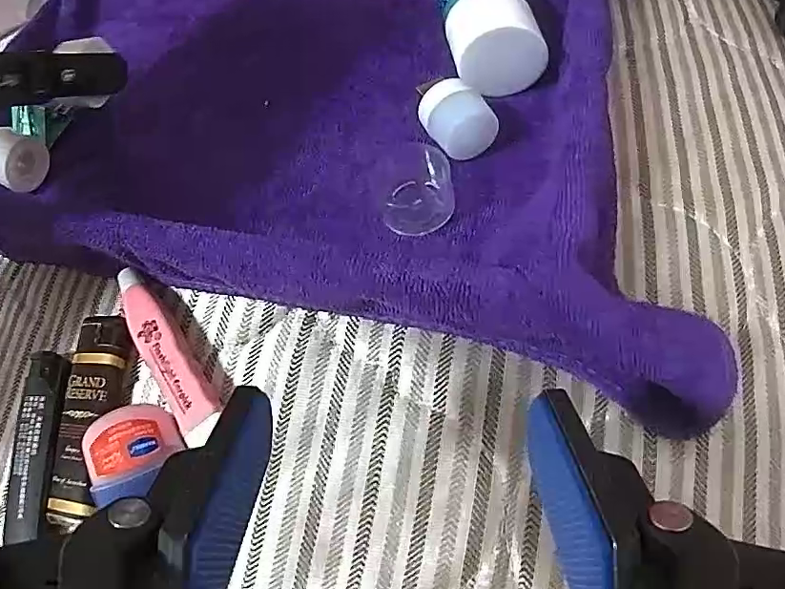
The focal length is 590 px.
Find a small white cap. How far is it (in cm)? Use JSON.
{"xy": [460, 116], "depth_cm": 19.7}
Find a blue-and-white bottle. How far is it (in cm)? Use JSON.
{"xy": [483, 8], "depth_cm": 20.5}
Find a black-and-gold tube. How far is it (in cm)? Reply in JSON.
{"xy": [79, 418], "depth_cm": 17.9}
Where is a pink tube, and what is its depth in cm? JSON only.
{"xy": [168, 358], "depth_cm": 18.4}
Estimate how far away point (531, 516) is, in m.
0.15
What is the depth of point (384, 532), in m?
0.15
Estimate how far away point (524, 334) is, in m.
0.15
